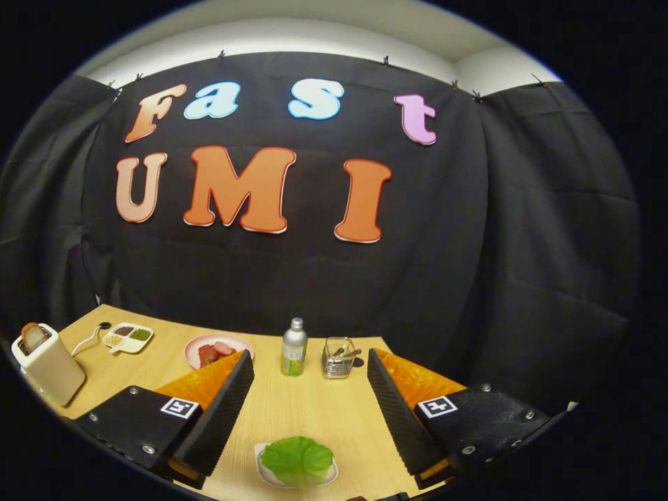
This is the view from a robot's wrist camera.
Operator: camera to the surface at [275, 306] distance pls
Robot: The surface at [275, 306] sits about 740 mm away.
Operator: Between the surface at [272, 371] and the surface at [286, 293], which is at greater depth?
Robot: That's the surface at [286, 293].
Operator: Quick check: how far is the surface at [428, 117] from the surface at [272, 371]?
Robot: ~1106 mm
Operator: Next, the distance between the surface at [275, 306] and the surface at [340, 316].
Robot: About 232 mm apart.
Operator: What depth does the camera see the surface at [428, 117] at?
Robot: Somewhere near 695 mm.
